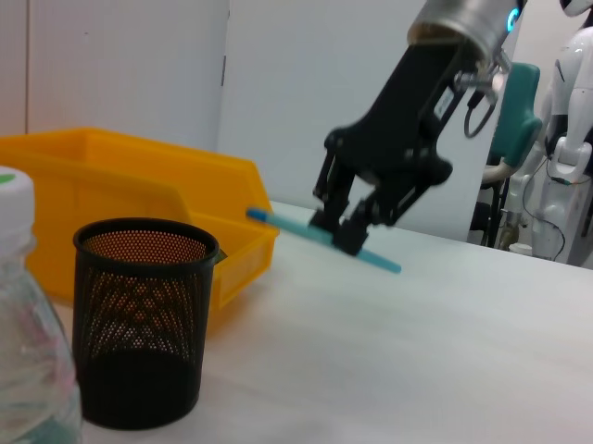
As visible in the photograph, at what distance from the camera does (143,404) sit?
325mm

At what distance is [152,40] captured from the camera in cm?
65.2

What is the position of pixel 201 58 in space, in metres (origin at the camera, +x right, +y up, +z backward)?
(-0.121, 0.226, -0.774)

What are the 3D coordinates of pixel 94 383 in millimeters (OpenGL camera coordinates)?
(-111, -90, -322)

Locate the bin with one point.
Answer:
(139, 176)

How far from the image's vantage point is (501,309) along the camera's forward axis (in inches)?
22.75

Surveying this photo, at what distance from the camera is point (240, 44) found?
826mm

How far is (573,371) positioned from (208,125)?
1.920 feet

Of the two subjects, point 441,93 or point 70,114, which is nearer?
point 441,93

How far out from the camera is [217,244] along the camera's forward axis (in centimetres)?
34.2

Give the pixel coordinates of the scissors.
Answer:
(375, 258)

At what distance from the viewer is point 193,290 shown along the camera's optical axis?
320 millimetres

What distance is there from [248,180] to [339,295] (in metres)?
0.145

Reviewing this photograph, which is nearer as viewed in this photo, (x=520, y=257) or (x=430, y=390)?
(x=430, y=390)

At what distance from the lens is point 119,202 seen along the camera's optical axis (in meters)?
0.419

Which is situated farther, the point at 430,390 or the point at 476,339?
the point at 476,339

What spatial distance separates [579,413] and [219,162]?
14.04 inches

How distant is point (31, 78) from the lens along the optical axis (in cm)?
49.0

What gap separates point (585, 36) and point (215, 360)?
5.827 feet
